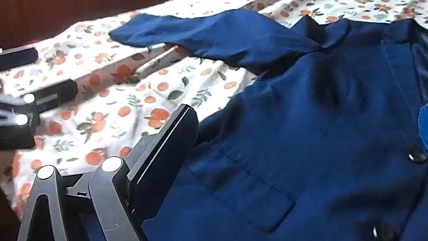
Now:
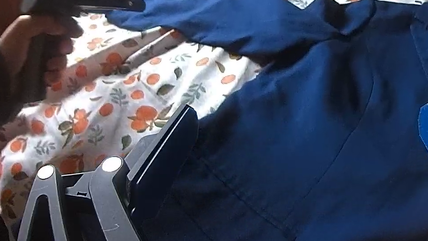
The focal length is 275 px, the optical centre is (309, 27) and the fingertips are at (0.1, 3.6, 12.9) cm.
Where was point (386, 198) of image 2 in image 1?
[365, 165]
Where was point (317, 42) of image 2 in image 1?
[302, 54]
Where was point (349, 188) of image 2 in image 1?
[335, 160]
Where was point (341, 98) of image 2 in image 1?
[324, 96]
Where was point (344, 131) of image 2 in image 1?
[328, 120]
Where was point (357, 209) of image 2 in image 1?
[342, 175]
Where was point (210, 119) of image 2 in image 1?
[218, 116]
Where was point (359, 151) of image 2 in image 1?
[341, 133]
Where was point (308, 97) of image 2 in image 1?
[298, 96]
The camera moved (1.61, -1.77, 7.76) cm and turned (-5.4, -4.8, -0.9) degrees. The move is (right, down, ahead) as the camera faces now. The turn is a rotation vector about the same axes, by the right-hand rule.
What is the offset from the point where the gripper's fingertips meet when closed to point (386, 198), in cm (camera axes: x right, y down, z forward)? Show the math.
Match in image 1: (365, 165)
Lens distortion: too large to triangulate
Estimated depth ≈ 17.9 cm
Right of the camera ≈ 6.0 cm
Down from the camera ≈ 13.3 cm
From the fingertips = (right, down, depth) − fingertips = (6.0, 13.3, 17.9) − (0.1, 3.6, 12.9) = (5.9, 9.7, 5.0) cm
Is that point where the fingertips would close? no
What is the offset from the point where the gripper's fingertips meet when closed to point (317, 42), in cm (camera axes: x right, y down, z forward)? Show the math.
Match in image 1: (302, 54)
Lens distortion: small
With the camera's turn undone = (302, 54) rotated by (5.4, 4.8, 0.9) degrees = (325, 28)
Disparity in y = 28 − 42 = -14 px
Pixels from centre = 28 − 27 = 1 px
Depth = (focal length × move down − pixels from centre × move ahead) / disparity = (275 × (-1.77) − 1 × 7.76) / (-14) = (-486.75 − 7.76) / (-14) = -494.51 / (-14) = 35.3 cm
Right of the camera = (x − centre x) × depth / focal length = (317 − 309) × 35.3 / 275 = 1.0 cm
Down from the camera = (y − centre y) × depth / focal length = (42 − 27) × 35.3 / 275 = 1.9 cm
From the fingertips = (right, down, depth) − fingertips = (1.0, 1.9, 35.3) − (0.1, 3.6, 12.9) = (0.9, -1.7, 22.4) cm
Is that point where the fingertips would close? no
